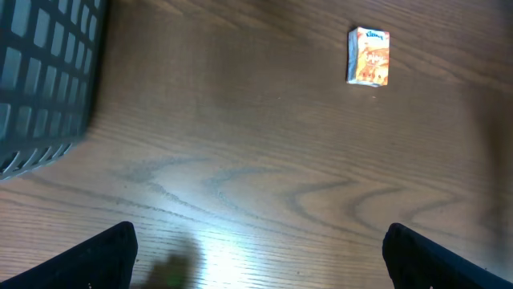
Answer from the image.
Q: if the hand moves 8.2 inches straight ahead, does it still fall short of the orange box @ (369,55)
A: Yes
Q: Sideways and up-down adjustment to point the claw at the orange box @ (369,55)? I need it in inches. Roughly is fine.
A: Right 6 inches / up 1 inch
